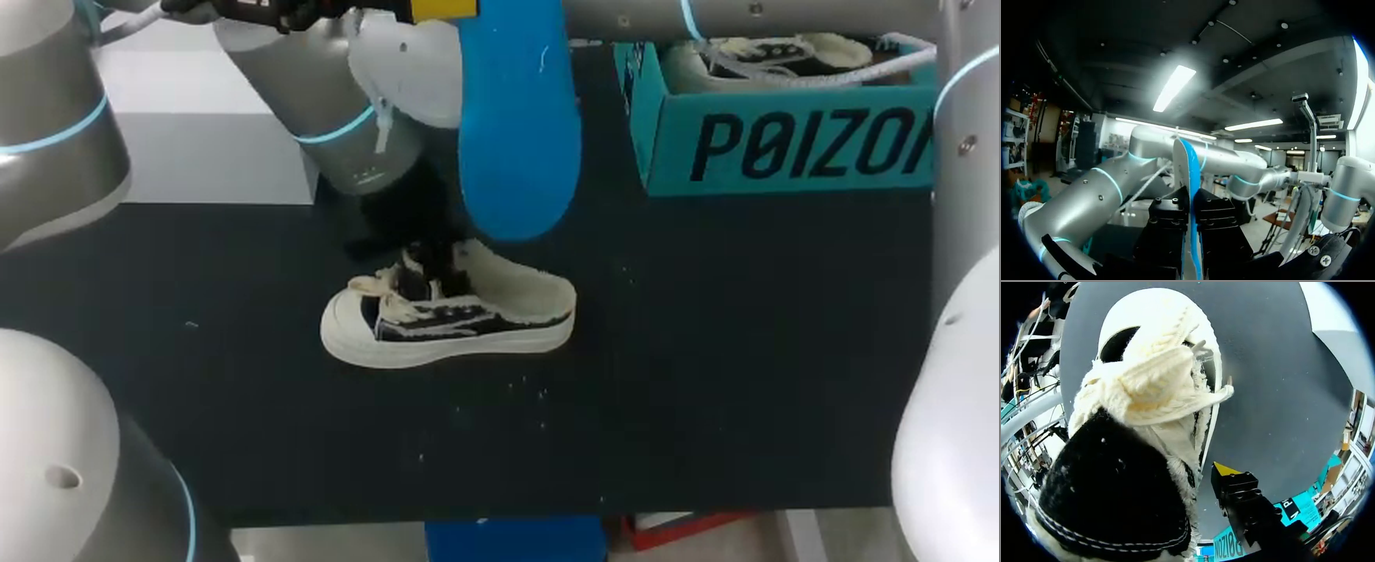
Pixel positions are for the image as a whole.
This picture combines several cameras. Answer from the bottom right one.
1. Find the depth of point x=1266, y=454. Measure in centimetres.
15 centimetres.
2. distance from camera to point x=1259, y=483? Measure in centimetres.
18 centimetres.
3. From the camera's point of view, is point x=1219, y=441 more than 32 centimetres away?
No.
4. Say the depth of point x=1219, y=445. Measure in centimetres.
14 centimetres.
